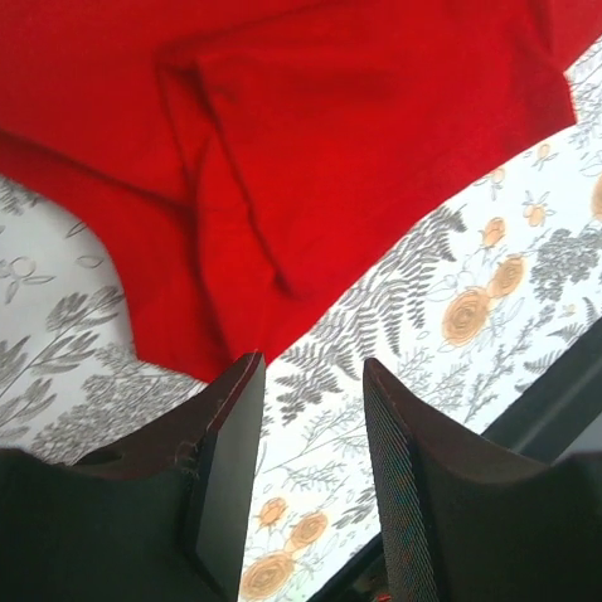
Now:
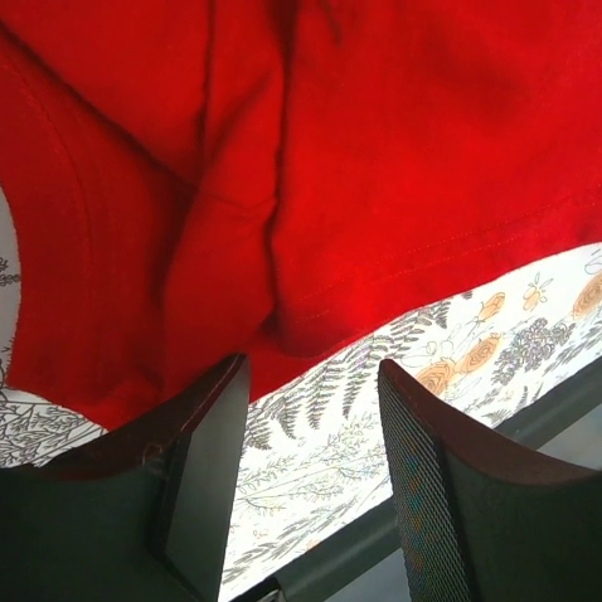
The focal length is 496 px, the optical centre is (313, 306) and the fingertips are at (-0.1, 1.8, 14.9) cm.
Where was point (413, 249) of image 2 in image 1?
[363, 203]
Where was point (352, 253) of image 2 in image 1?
[315, 219]
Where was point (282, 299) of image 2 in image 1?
[278, 262]
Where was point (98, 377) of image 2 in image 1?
[187, 346]
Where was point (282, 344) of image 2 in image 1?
[293, 294]
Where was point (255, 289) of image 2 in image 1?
[257, 259]
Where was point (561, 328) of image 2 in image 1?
[591, 233]
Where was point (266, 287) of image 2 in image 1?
[264, 257]
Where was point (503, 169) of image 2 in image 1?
[408, 125]
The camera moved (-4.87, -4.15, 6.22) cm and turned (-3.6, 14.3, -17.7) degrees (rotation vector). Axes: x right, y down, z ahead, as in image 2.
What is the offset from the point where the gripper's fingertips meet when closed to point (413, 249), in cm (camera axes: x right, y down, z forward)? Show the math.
Match in image 1: (363, 203)
Lens distortion: small
Without the rotation = (363, 203) rotated by (3.6, -14.3, 17.7) degrees = (275, 172)
Parallax in x = 275 − 413 = -138 px
Pixels from centre = 275 − 313 = -38 px
Depth = (focal length × move right − pixels from centre × move ahead) ÷ parallax = (496 × (-4.87) − (-38) × 6.22) ÷ (-138) = (-2415.52 − (-236.36)) ÷ (-138) = -2179.16 ÷ (-138) = 15.8 cm
Right of the camera = (x − centre x) × depth ÷ focal length = (413 − 313) × 15.8 ÷ 496 = 3.2 cm
Down from the camera = (y − centre y) × depth ÷ focal length = (249 − 306) × 15.8 ÷ 496 = -1.8 cm
Offset = (right, down, depth) − fingertips = (3.2, -1.8, 15.8) − (-0.1, 1.8, 14.9) = (3.3, -3.6, 0.9) cm
Between the fingers? no
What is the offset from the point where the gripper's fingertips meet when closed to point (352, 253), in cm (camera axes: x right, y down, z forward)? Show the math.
Match in image 1: (315, 219)
Lens distortion: small
Without the rotation = (315, 219) rotated by (3.6, -14.3, 17.7) degrees = (223, 170)
Parallax in x = 223 − 352 = -129 px
Pixels from centre = 223 − 313 = -90 px
Depth = (focal length × move right − pixels from centre × move ahead) ÷ parallax = (496 × (-4.87) − (-90) × 6.22) ÷ (-129) = (-2415.52 − (-559.8)) ÷ (-129) = -1855.72 ÷ (-129) = 14.4 cm
Right of the camera = (x − centre x) × depth ÷ focal length = (352 − 313) × 14.4 ÷ 496 = 1.1 cm
Down from the camera = (y − centre y) × depth ÷ focal length = (253 − 306) × 14.4 ÷ 496 = -1.5 cm
Offset = (right, down, depth) − fingertips = (1.1, -1.5, 14.4) − (-0.1, 1.8, 14.9) = (1.2, -3.3, -0.5) cm
Between the fingers? no
